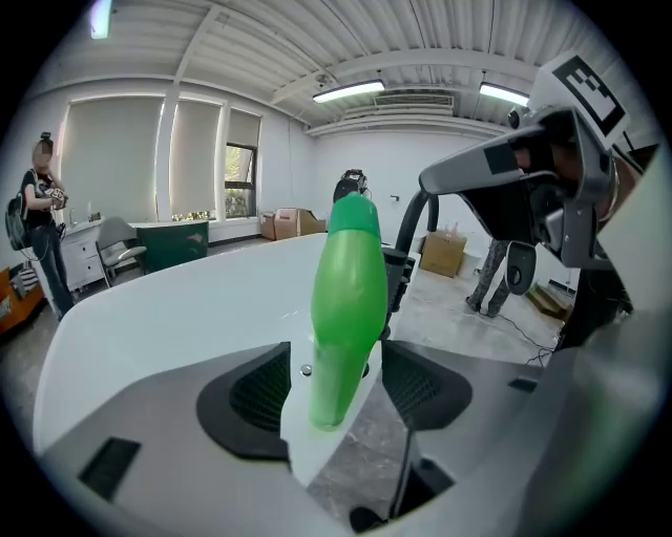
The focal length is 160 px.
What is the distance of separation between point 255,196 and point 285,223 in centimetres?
115.4

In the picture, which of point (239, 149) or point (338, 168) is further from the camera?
point (338, 168)

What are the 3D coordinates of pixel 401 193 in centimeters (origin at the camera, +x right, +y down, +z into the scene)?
(127.4, -145.7, 283.4)

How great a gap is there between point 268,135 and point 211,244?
2.389 m

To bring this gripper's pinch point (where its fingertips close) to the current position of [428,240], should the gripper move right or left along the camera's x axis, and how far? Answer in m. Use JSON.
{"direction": "right", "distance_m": 1.363}

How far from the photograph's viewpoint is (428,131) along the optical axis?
2.125 metres

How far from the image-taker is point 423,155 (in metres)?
2.387

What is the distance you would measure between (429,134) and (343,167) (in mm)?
1903

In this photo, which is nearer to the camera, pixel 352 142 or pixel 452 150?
pixel 452 150

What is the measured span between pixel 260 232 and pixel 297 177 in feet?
5.171

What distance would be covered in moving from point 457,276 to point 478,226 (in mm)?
1152

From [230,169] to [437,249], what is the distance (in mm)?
3809

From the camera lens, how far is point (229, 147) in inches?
84.38

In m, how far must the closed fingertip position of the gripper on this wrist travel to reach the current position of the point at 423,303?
1.660

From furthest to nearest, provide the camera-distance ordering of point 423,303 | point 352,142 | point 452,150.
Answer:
point 352,142, point 452,150, point 423,303

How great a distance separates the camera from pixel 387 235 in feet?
10.601

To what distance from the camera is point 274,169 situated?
9.454ft

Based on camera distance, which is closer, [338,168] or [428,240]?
[428,240]

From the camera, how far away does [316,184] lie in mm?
3679

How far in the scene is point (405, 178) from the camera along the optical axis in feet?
8.853

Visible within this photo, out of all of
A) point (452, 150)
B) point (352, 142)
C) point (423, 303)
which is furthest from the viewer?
point (352, 142)

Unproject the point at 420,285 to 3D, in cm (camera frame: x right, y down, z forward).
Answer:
(103.8, 23.3, 182.9)

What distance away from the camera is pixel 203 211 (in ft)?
7.006

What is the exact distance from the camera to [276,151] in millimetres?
2760

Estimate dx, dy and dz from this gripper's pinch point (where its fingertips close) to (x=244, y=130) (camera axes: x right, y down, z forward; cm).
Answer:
(-174.4, -261.8, 204.4)

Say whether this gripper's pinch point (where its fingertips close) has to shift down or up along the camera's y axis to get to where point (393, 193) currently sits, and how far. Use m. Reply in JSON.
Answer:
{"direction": "up", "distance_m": 1.536}

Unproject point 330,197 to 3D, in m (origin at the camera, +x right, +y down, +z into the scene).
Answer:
(-0.162, -1.672, 3.616)
